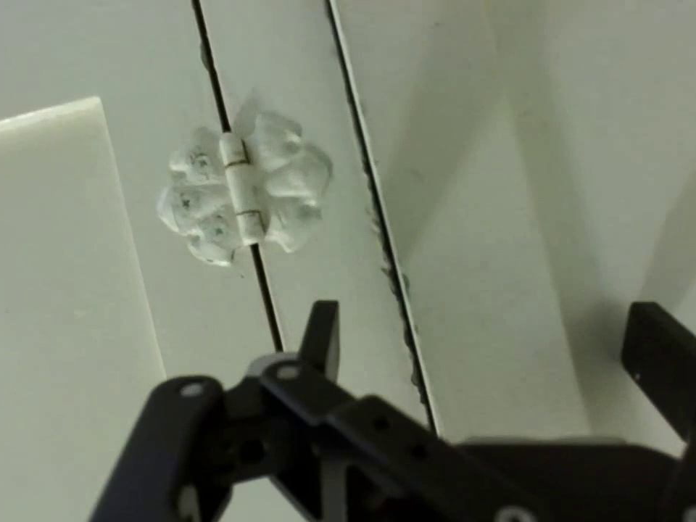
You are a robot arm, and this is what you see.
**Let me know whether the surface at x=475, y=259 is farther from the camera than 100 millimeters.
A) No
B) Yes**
B

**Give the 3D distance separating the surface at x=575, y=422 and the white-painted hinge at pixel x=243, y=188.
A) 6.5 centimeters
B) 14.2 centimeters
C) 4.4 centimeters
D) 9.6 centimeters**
B

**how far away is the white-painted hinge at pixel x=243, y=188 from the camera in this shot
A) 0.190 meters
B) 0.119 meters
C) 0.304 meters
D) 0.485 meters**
A

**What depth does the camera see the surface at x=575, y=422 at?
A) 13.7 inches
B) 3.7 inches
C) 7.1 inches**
C

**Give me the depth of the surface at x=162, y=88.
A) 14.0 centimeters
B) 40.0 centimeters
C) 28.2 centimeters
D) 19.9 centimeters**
D

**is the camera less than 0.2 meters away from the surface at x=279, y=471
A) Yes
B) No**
A

